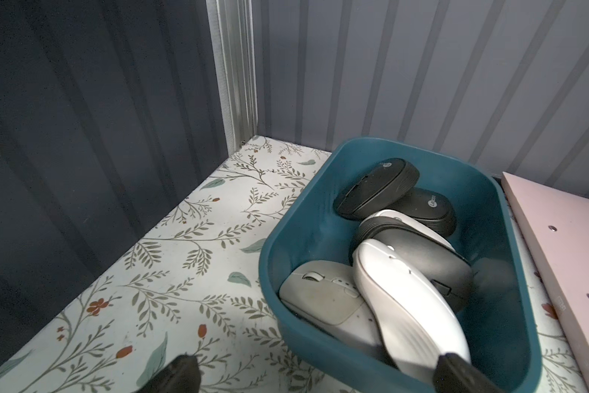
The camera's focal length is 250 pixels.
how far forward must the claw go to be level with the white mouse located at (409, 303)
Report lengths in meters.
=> That'd be 0.046m.
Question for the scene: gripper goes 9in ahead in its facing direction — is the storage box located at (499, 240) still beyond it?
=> No
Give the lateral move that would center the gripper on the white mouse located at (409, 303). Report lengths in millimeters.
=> For the white mouse located at (409, 303): 55mm to the right.
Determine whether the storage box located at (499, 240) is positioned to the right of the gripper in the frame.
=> Yes
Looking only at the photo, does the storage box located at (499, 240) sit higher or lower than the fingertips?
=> In the photo, the storage box located at (499, 240) appears higher than the fingertips.
